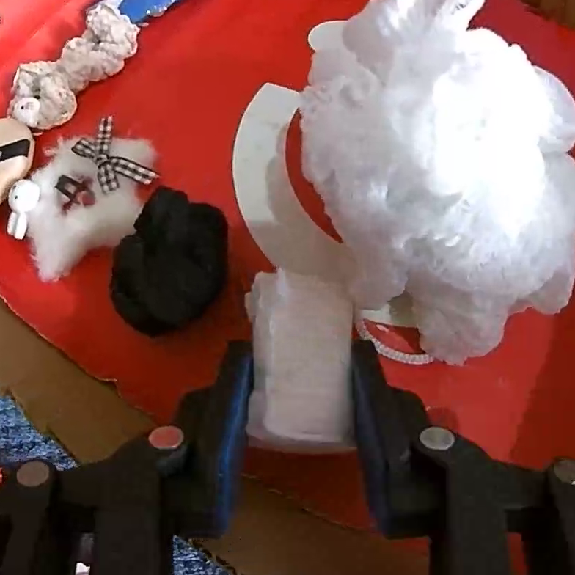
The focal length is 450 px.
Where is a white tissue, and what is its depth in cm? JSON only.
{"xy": [300, 402], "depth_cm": 10.6}
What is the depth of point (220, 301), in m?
0.14
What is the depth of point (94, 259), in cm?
15.1
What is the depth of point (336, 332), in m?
0.12
